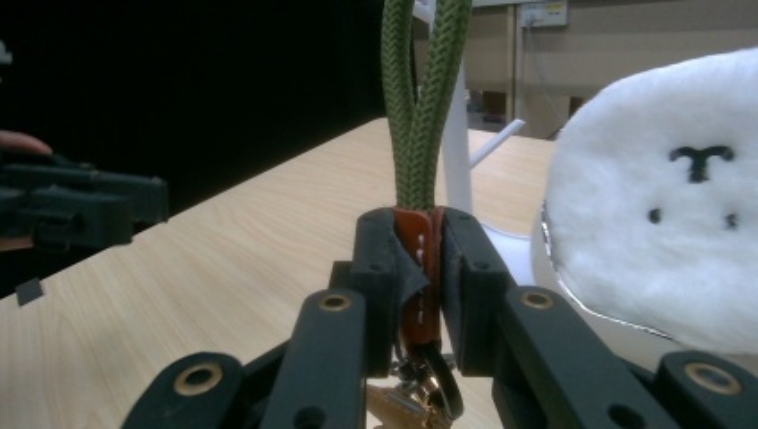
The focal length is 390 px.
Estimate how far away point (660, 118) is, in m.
0.177
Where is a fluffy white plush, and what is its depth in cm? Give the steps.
Location: (653, 224)
Opposite edges: (651, 70), (651, 326)
Apparent size = 326 - 70 = 256 px
Real size ≈ 11.8 cm
Distance = focal length * real size / apparent size = 390 * 11.8 / 256 = 18.0 cm
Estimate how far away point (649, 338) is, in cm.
16.4
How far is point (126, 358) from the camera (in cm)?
29.4
